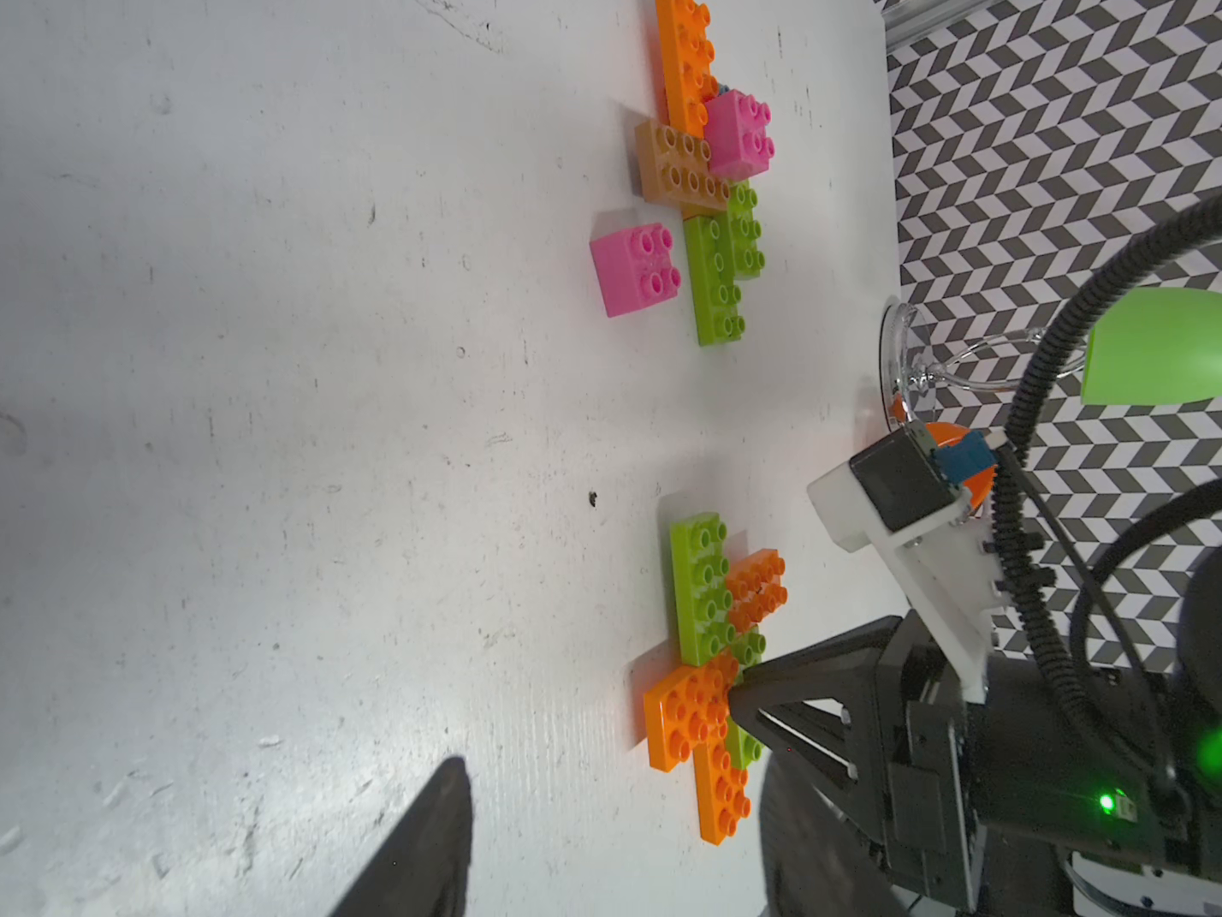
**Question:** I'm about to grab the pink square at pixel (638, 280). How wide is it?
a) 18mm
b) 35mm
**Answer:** b)

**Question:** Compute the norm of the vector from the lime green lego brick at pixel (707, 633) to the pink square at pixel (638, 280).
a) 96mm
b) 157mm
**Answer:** b)

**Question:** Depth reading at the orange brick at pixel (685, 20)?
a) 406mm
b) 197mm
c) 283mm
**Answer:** c)

